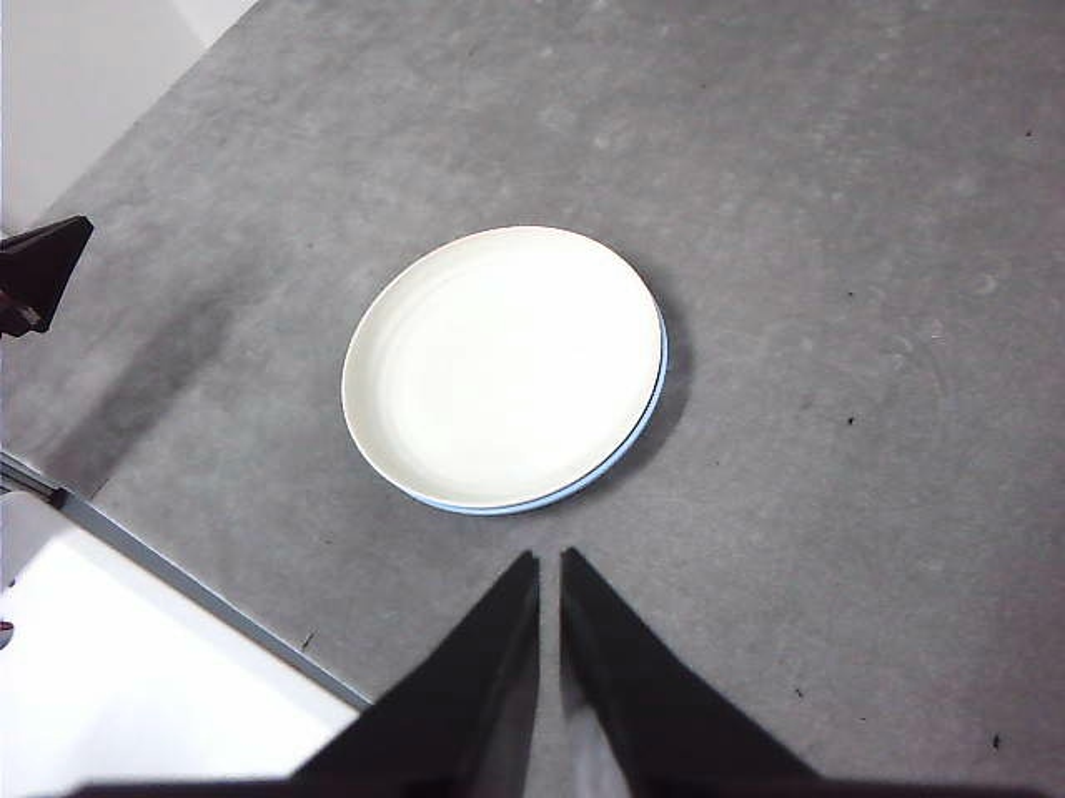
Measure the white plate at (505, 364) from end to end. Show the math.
Real size ≈ 19.7 cm
Endpoints: (393, 481), (618, 256)
Apparent size = √((618 − 393)² + (481 − 256)²) = 318 px
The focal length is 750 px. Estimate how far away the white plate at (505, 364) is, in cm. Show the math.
Depth = focal length × real size ÷ apparent size = 750 × 19.7 ÷ 318 = 46.5 cm
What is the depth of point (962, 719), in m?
0.33
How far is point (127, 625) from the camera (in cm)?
46.8
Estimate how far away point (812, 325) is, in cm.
44.9
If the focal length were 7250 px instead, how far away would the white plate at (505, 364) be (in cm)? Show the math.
Depth = focal length × real size ÷ apparent size = 7250 × 19.7 ÷ 318 = 449.1 cm
